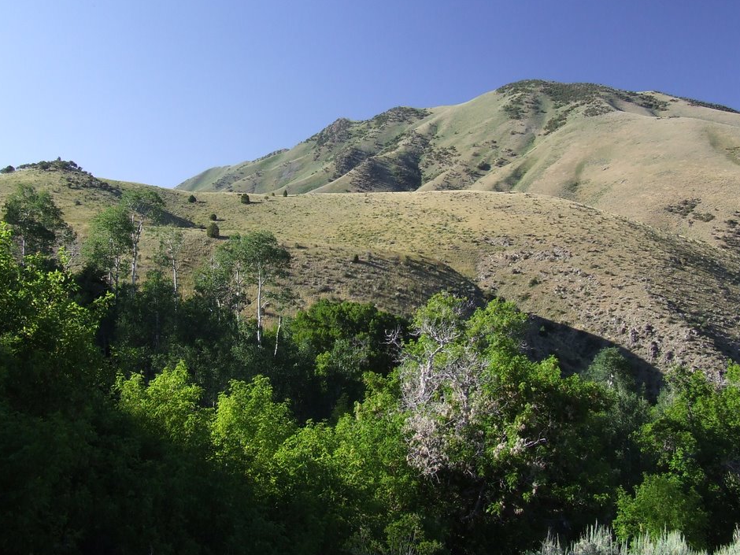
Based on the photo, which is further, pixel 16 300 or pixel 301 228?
pixel 301 228

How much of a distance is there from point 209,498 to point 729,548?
1187cm

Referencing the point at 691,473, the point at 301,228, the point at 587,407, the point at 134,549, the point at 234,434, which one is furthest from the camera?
the point at 301,228

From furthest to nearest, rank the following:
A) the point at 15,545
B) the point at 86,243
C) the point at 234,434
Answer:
the point at 86,243
the point at 234,434
the point at 15,545

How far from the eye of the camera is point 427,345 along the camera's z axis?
21745mm

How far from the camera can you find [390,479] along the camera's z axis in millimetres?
15169

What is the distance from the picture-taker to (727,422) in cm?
2147

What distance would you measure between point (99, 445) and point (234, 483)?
2648mm

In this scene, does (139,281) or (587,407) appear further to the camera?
(139,281)

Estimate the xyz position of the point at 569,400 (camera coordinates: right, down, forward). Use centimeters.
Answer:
(607, 374, 1643)

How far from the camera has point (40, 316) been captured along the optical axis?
10.3 metres

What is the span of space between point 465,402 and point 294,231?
57.3 metres

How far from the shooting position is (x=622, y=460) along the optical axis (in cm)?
2822

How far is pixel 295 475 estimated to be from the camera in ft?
39.9

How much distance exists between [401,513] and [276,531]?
5845 millimetres

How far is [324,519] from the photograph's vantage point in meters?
11.4

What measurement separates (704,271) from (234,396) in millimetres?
64827

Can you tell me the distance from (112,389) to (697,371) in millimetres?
24022

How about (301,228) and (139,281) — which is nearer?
(139,281)

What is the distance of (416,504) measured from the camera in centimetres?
1576

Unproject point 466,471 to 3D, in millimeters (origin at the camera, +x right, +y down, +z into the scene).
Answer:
(2875, 5805, 16083)

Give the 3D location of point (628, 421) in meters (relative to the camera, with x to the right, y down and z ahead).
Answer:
(15.16, 8.45, 31.72)

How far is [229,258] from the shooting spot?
134ft
